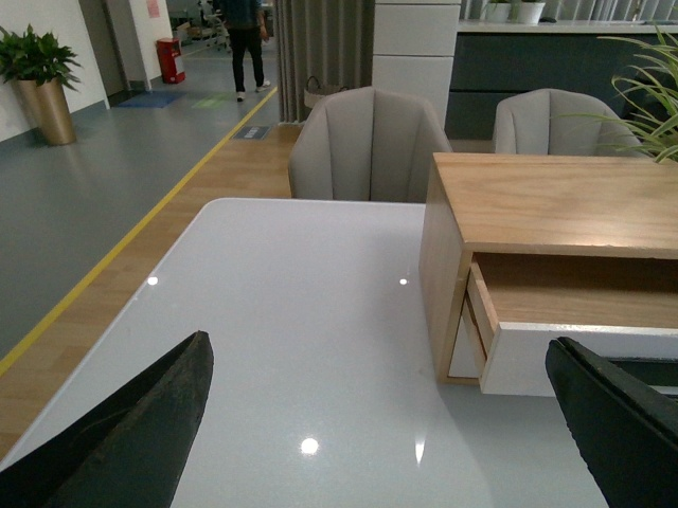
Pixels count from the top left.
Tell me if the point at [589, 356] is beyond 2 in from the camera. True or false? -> true
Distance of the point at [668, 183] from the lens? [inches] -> Roughly 20.9 in.
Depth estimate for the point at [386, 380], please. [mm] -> Maybe 527 mm.
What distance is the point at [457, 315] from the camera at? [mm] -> Close to 443 mm.
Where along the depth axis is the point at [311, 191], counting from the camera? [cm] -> Looks like 105.1 cm.
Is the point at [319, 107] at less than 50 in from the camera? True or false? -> true
